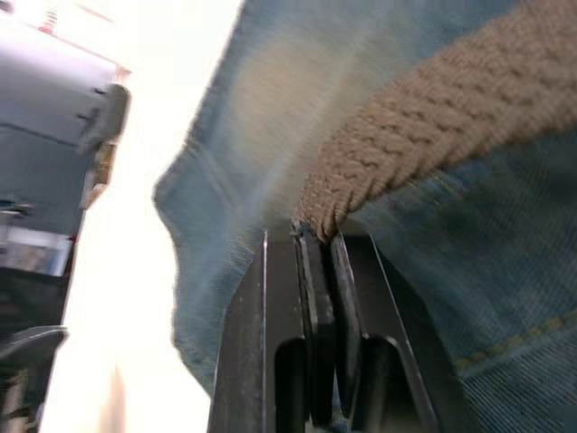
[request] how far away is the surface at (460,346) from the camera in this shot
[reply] 90 millimeters
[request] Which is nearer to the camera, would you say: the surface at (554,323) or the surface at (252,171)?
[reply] the surface at (554,323)
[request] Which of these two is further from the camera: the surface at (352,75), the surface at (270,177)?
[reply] the surface at (270,177)
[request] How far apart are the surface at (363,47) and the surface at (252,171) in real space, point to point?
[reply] 86 millimeters
